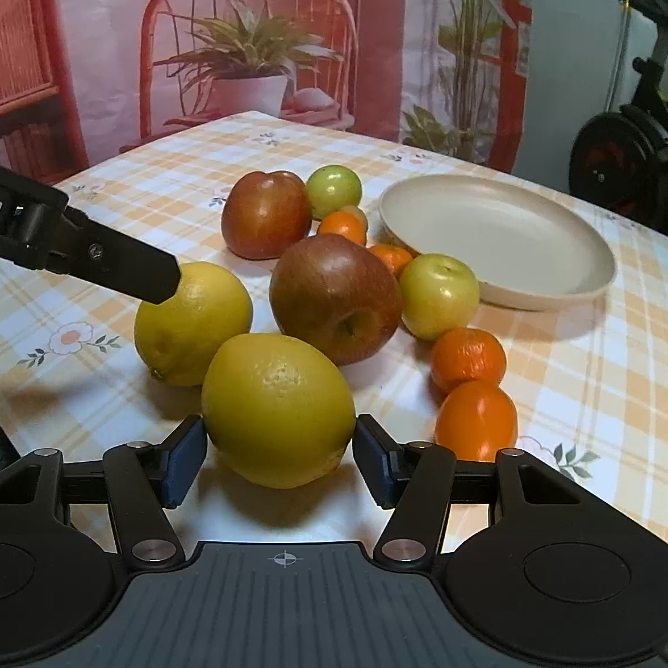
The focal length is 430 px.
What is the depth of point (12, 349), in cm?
23.7
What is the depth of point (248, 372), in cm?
12.8
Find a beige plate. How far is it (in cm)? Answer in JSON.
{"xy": [534, 256], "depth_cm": 28.8}
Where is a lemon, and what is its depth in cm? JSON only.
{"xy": [180, 333], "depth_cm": 17.9}
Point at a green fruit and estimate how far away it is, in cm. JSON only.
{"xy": [332, 190], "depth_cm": 31.4}
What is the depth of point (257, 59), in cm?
65.6
